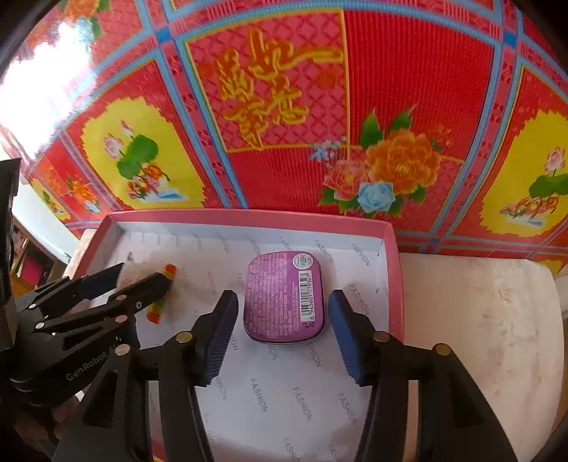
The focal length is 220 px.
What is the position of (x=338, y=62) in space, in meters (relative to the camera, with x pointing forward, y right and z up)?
(0.062, 0.021, 0.068)

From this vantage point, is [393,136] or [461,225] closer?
[393,136]

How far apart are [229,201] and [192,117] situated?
0.066m

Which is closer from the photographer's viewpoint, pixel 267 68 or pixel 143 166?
pixel 267 68

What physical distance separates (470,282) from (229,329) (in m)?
0.170

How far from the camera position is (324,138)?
9.4 centimetres

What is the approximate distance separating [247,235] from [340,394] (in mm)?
129

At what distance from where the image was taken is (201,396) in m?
0.108

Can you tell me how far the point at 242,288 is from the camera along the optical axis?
149 millimetres

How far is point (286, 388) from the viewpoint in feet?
0.349

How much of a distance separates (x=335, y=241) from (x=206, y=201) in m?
0.096

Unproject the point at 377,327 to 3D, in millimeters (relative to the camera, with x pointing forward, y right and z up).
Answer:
(116, 57, -54)

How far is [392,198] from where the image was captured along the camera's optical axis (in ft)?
0.378

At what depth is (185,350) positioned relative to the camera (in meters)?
0.067

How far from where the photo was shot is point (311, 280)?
0.411ft

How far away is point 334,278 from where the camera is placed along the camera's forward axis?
14.1 centimetres

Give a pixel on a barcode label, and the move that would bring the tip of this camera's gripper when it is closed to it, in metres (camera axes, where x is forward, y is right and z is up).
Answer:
(306, 296), offset (-0.009, 0.011, 0.003)

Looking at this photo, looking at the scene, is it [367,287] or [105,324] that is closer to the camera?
[105,324]
